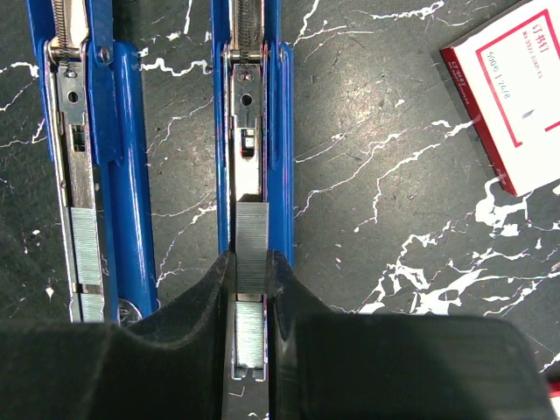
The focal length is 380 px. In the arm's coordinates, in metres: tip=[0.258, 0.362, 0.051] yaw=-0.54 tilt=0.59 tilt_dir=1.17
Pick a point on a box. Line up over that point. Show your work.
Box: pixel (514, 61)
Spot straight below the gripper: (261, 230)
Offset right in the image ~ 0.097 m
Offset up in the image ~ 0.073 m
Image right, in the arm's axes = (cos(yaw), sin(yaw)) = (cos(-0.54), sin(-0.54)) = (0.858, -0.514)
Image up, in the arm's axes = (-sin(yaw), cos(yaw)) = (0.514, 0.858)
Move = offset right * image right + offset up * image up = 0.097 * (0.858, -0.514) + 0.073 * (0.514, 0.858) = (0.121, 0.013) m
Target = tip + move = (0.258, 0.362) + (0.121, 0.013) = (0.379, 0.375) m
Distance to move = sqrt(0.121**2 + 0.013**2) = 0.122 m
Lined up before the move (within 0.02 m)? 0.122 >= 0.02, so no
